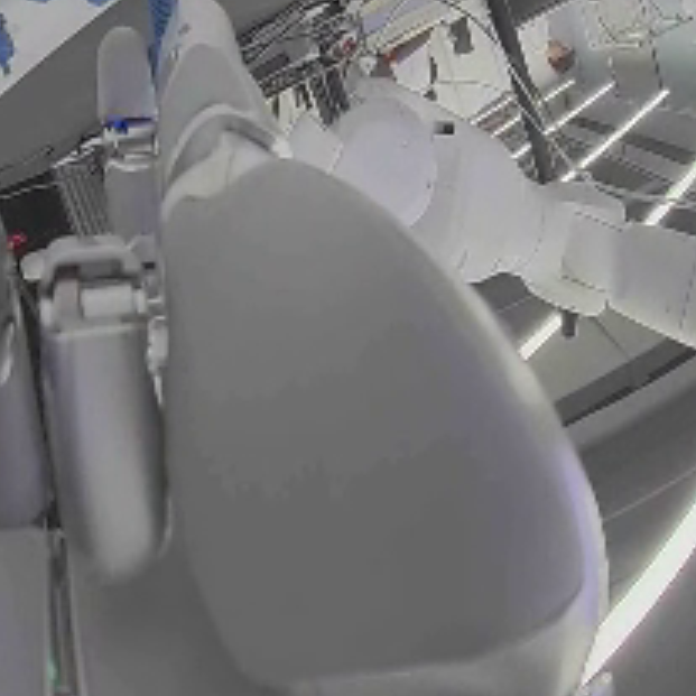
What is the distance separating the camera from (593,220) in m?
0.450

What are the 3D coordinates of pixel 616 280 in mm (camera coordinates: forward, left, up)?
(451, -294, 43)

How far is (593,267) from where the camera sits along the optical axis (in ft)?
1.499

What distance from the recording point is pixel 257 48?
0.576 metres

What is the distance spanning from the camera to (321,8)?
21.86 inches

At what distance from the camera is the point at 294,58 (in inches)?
25.28

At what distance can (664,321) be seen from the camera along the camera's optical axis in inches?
16.75

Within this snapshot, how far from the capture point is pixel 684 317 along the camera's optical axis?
406 mm

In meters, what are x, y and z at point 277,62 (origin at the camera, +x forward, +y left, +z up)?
(0.628, 0.107, 0.349)

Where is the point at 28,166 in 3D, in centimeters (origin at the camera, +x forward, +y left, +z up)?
(54.0, 47.5, 19.0)

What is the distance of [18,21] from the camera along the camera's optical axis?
168mm

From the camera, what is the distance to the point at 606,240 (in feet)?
1.473
